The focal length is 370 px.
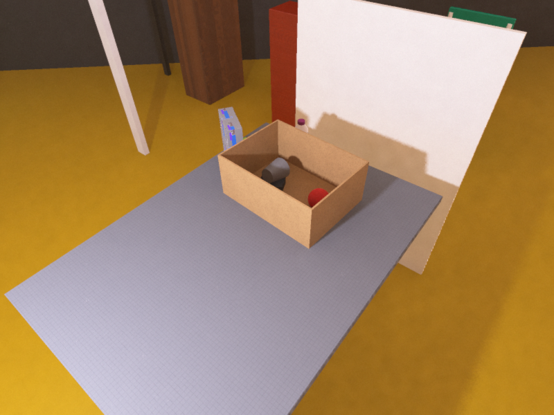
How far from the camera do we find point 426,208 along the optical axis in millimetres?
1285

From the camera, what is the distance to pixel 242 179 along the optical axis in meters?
1.214

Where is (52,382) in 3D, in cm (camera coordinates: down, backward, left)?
(75.5, -159.6, 96.7)

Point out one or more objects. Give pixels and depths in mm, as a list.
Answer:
- cup [275, 171]: 1314 mm

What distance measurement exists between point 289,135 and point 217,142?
1.595 m

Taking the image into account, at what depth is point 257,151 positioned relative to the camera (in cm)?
138.5

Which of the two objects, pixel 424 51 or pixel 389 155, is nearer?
pixel 424 51

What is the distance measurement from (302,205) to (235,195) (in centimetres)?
33.4

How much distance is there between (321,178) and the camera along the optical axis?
4.588 feet

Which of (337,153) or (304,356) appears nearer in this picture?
(304,356)

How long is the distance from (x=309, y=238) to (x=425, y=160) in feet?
2.458

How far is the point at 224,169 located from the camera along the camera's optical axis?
126.4 centimetres

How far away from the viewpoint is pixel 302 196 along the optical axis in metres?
1.335

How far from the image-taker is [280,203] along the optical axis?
3.726 ft

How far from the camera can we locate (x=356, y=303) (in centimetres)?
102.1

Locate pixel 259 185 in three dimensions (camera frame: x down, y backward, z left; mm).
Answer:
(-71, -1162, 55)

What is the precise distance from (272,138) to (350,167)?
333 millimetres

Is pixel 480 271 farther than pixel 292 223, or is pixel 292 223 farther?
pixel 480 271
